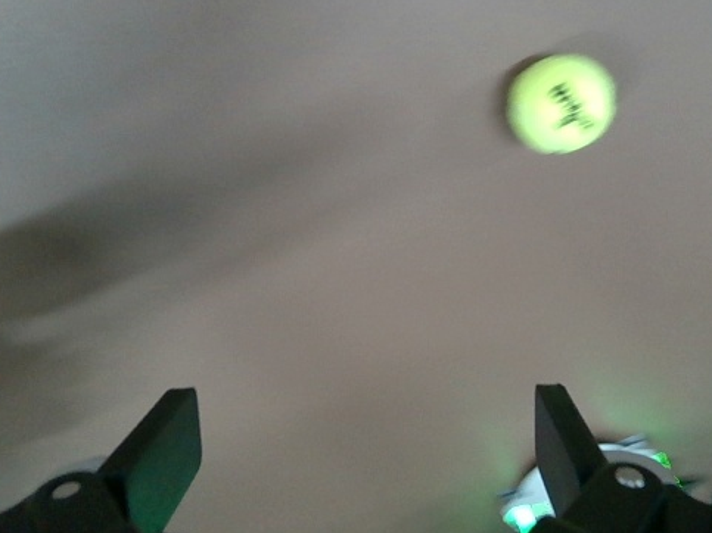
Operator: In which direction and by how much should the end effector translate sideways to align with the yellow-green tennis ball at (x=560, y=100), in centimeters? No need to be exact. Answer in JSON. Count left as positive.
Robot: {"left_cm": -12}
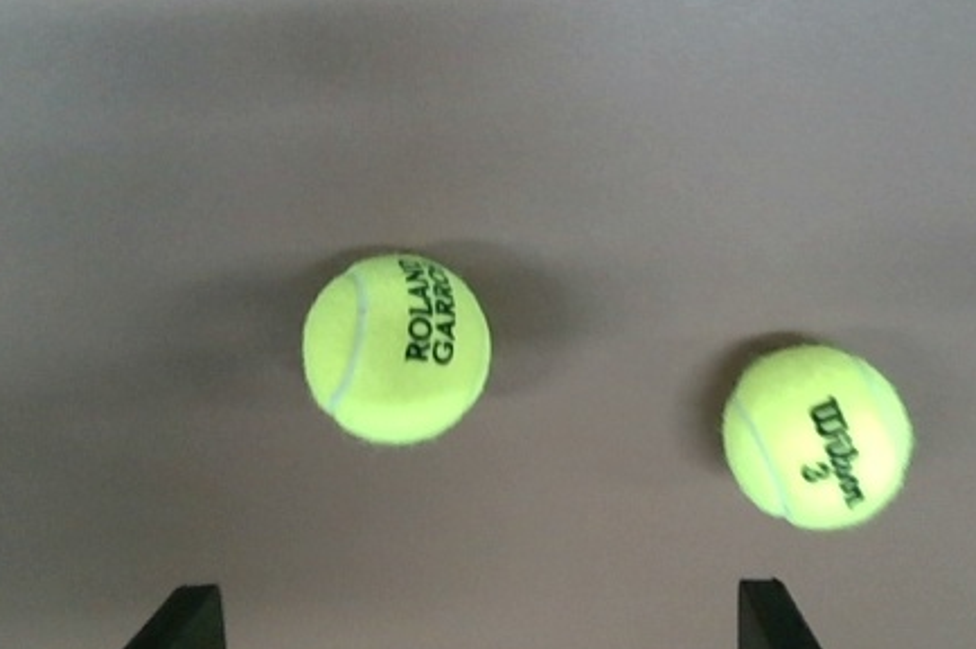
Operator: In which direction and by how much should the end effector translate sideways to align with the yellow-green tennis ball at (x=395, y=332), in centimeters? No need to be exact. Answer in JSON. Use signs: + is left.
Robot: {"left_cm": 4}
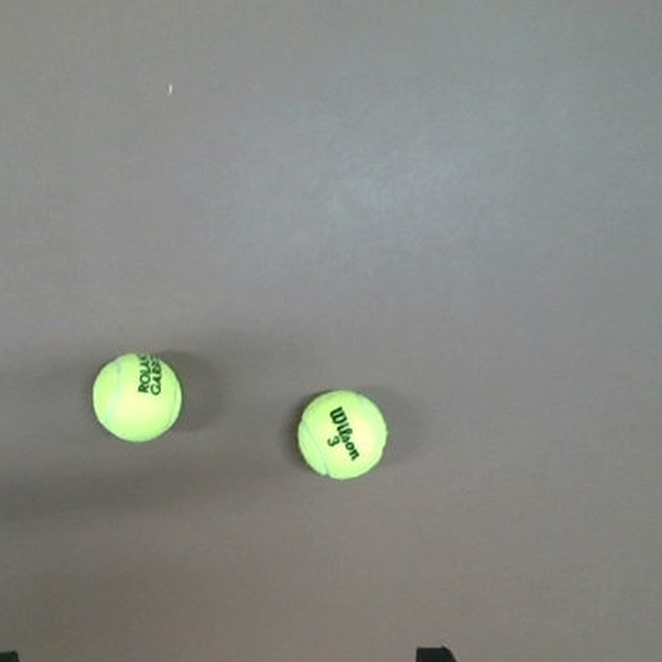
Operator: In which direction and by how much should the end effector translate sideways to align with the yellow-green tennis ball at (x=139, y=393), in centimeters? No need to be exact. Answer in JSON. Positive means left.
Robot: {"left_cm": 8}
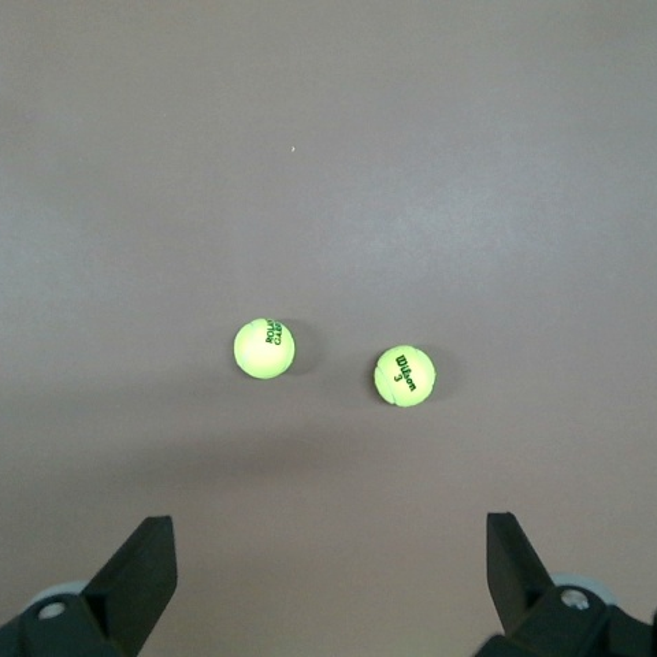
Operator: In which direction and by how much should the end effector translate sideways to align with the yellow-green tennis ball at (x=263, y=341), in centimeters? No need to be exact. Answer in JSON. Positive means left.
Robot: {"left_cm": 10}
